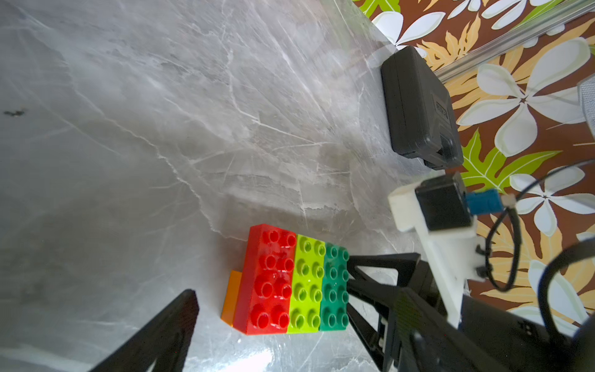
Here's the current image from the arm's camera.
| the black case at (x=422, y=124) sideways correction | right by 217mm |
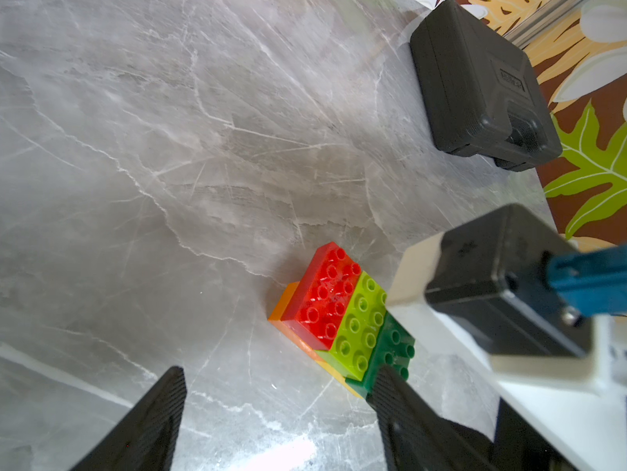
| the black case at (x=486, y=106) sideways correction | right by 246mm |
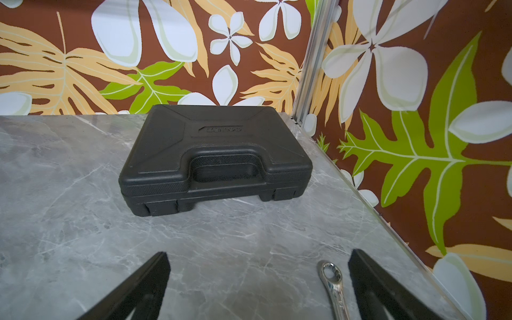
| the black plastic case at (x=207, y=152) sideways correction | left by 64mm |
